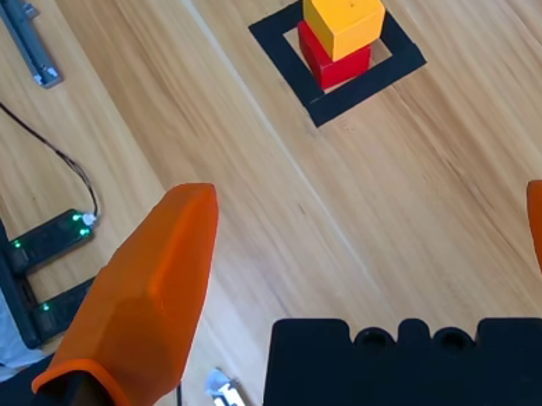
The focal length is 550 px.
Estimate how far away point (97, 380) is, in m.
0.085
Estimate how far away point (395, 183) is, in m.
0.404
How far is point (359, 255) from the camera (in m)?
0.389
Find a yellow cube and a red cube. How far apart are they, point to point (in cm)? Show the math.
Yellow cube: pixel (344, 13), depth ≈ 35.0 cm
Red cube: pixel (331, 72), depth ≈ 39.9 cm
Offset across the image ≈ 3.1 cm
Depth offset = 39.9 - 35.0 = 4.9 cm
Total distance = √(offset across the image² + depth offset²) = √(3.1² + 4.9²) = 5.8 cm
